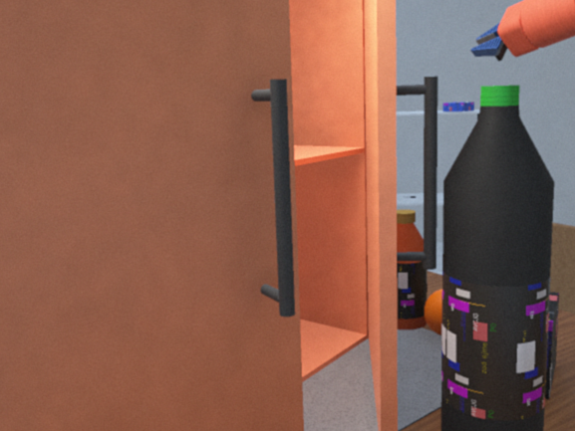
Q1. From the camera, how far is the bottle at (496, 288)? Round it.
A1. ~48 cm.

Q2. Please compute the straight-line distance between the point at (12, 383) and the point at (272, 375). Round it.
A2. ~18 cm.

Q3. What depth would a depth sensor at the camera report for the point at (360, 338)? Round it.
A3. ~76 cm.

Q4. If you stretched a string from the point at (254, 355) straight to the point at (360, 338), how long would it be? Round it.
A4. ~34 cm.

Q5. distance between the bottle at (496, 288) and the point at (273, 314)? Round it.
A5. ~18 cm.

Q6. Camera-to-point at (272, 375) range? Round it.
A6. ~46 cm.

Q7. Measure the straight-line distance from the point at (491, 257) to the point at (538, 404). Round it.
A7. ~14 cm.

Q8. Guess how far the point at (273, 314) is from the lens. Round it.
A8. ~45 cm.

